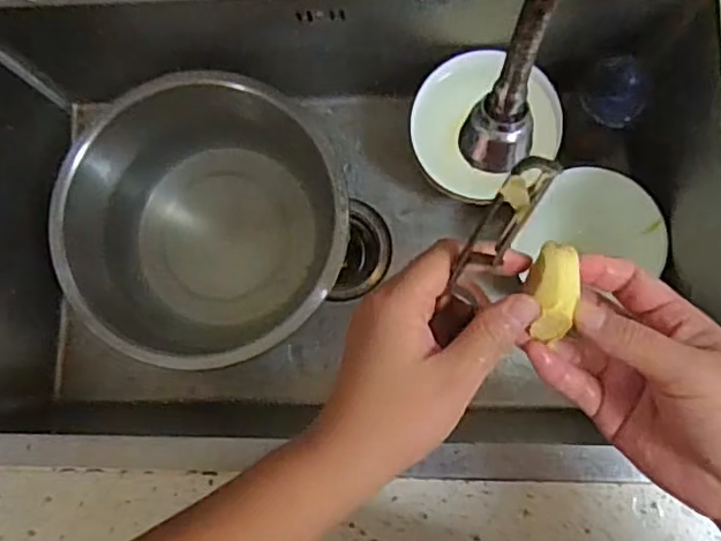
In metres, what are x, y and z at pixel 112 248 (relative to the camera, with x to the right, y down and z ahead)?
(-0.253, -0.022, 0.673)

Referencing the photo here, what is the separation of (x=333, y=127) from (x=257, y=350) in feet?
0.834

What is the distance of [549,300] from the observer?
11.79 inches

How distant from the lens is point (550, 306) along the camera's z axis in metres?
0.299

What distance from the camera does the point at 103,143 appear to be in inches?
25.32

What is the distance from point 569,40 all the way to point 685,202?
0.172 meters

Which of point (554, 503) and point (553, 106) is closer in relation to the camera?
point (554, 503)

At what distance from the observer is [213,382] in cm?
69.7

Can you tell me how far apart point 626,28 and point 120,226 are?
511 millimetres

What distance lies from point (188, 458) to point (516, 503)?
24.7 centimetres

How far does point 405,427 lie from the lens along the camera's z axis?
0.963 feet

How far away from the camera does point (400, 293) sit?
299 millimetres

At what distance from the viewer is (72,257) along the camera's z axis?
0.631 meters

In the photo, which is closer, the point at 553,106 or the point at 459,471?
the point at 459,471

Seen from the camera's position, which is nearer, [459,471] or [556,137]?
[459,471]

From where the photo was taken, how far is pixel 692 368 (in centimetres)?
28.4

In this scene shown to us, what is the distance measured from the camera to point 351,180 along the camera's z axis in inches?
27.97

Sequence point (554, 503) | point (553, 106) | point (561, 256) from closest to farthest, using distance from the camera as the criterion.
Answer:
point (561, 256), point (554, 503), point (553, 106)

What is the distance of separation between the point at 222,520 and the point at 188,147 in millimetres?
495

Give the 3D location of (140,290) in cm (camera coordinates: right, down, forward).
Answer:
(-23.1, 2.1, 69.2)

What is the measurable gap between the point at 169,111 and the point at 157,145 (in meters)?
0.038

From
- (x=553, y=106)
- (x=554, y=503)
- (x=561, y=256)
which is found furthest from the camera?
(x=553, y=106)

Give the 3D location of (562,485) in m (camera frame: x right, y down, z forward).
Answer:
(0.144, 0.154, 0.477)
